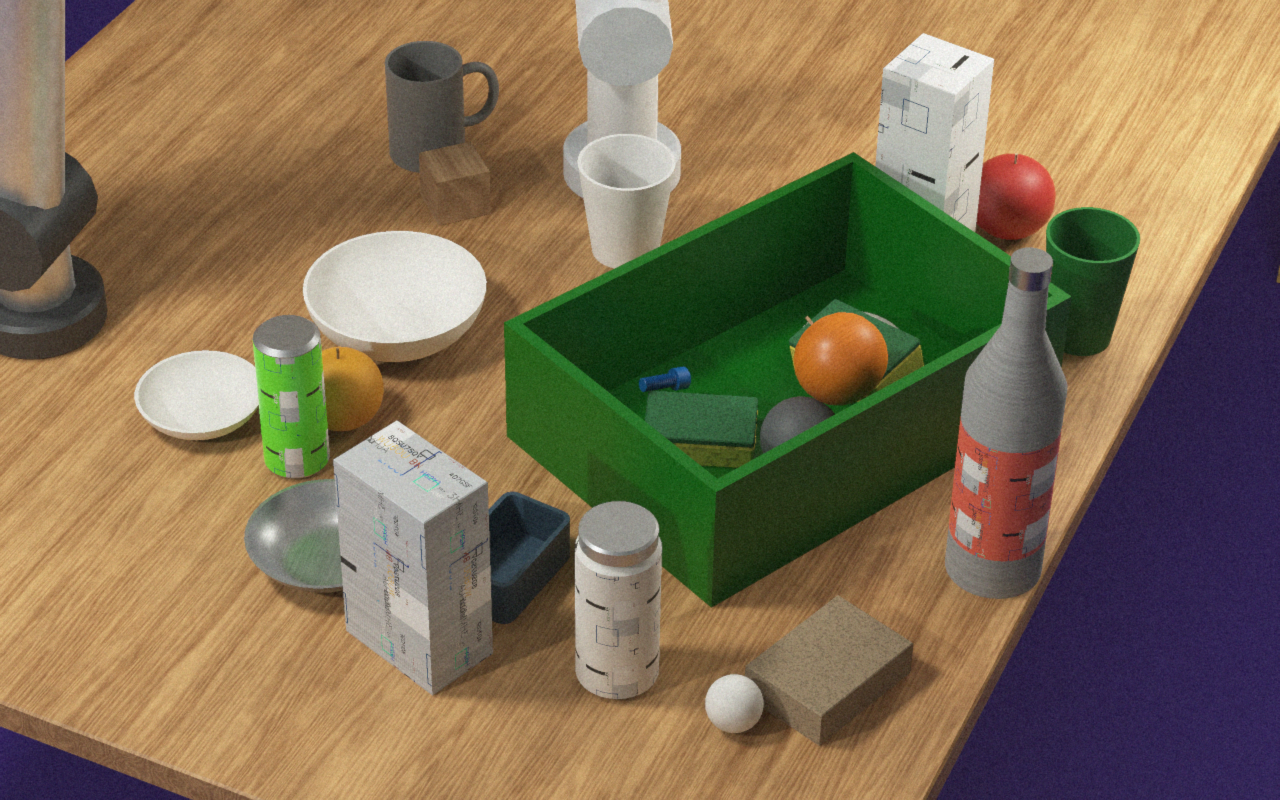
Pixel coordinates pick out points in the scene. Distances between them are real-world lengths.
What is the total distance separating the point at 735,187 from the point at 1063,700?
2.672ft

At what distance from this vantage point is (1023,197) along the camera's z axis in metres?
2.517

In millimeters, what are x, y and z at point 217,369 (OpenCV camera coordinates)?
(-354, -26, 2388)

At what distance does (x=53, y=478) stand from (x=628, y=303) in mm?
489

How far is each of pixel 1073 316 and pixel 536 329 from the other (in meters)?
0.466

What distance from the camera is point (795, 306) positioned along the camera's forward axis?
2.483m

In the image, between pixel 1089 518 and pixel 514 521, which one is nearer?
pixel 514 521

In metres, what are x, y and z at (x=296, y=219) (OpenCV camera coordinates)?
(-0.311, -0.163, 2.577)

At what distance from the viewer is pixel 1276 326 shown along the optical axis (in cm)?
362.9

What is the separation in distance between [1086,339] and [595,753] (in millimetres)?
621

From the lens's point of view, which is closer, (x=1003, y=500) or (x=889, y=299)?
(x=1003, y=500)

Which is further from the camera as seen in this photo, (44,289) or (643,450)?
(44,289)

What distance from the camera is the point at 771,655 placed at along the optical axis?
6.934 feet

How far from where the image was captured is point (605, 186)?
2.458 m

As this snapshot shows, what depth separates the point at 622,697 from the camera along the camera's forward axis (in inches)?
83.20

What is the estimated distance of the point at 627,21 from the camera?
8.118ft

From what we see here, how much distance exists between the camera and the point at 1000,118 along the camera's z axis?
271.4 centimetres
